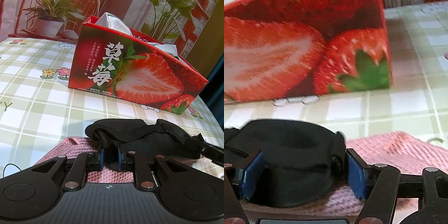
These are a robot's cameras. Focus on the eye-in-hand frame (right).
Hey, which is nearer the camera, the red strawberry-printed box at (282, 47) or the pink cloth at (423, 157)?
pink cloth
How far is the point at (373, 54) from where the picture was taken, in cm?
22.7
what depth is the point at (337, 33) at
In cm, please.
21.7
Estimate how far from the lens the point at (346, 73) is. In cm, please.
24.7
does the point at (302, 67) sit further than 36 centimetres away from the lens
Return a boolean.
false
